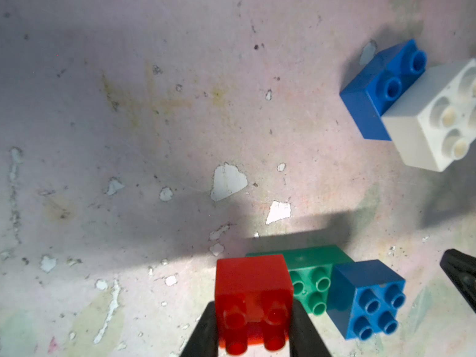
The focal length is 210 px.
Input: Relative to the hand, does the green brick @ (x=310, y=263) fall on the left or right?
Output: Right.
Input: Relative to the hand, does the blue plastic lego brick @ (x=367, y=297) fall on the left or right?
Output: Right.
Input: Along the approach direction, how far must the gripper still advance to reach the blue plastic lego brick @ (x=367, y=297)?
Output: 0.6 centimeters.
